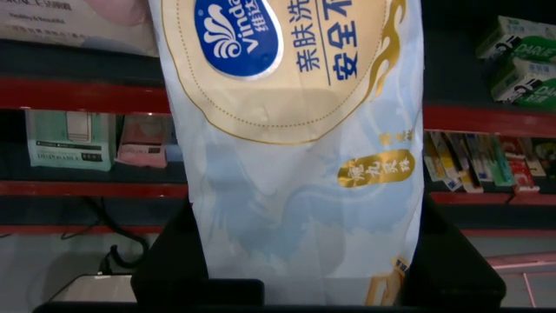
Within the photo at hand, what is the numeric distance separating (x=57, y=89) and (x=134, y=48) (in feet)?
0.33

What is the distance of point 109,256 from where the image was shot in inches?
40.67

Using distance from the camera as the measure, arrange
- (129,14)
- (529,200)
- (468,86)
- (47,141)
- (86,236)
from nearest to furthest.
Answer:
(129,14) < (468,86) < (47,141) < (529,200) < (86,236)

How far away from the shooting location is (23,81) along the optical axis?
0.32m

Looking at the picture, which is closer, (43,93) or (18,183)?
(43,93)

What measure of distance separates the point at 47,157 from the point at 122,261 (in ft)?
1.72

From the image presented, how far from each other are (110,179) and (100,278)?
484 mm

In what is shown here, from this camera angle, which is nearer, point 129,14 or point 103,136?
point 129,14

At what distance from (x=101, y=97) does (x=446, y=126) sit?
0.46 metres

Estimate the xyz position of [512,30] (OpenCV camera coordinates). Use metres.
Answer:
(0.331, -0.177, 0.392)

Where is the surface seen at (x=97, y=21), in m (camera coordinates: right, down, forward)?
(-0.175, -0.135, 0.280)

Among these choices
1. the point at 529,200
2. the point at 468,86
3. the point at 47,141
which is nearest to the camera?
the point at 468,86

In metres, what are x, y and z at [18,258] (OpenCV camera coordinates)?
(-0.909, 0.357, 1.013)

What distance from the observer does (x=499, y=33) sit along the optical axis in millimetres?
395

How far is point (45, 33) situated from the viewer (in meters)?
0.29

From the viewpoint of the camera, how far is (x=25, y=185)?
0.67 m

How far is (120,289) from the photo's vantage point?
0.94 meters

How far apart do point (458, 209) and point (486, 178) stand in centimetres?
41.3

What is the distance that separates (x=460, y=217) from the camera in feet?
3.84

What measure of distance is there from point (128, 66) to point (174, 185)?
1.417 ft

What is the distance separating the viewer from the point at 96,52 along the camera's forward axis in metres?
0.34

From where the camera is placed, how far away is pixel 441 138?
0.83 metres

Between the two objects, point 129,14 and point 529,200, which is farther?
point 529,200
